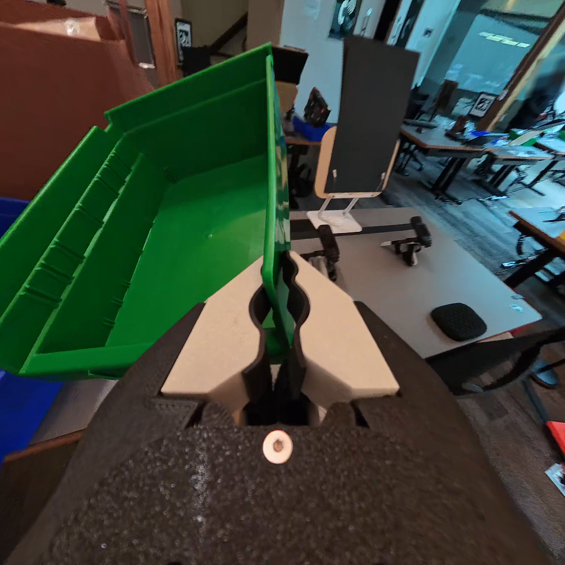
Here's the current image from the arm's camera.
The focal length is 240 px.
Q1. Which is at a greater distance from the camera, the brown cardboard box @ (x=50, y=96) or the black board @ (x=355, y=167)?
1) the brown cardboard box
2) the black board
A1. 2) the black board

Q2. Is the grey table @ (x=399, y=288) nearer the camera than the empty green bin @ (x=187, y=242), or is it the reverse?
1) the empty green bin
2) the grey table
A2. 1) the empty green bin

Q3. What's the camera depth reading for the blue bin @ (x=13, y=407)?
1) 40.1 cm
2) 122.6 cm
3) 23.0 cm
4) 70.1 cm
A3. 3) 23.0 cm

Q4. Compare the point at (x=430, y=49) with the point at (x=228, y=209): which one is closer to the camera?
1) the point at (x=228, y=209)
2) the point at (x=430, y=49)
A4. 1) the point at (x=228, y=209)

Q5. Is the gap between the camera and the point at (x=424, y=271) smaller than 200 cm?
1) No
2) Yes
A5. 2) Yes

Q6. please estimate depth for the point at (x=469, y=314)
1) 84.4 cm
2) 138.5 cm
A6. 1) 84.4 cm

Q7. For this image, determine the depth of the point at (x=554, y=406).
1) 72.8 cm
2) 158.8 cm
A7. 2) 158.8 cm

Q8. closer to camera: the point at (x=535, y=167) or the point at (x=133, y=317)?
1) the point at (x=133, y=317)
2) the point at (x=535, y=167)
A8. 1) the point at (x=133, y=317)

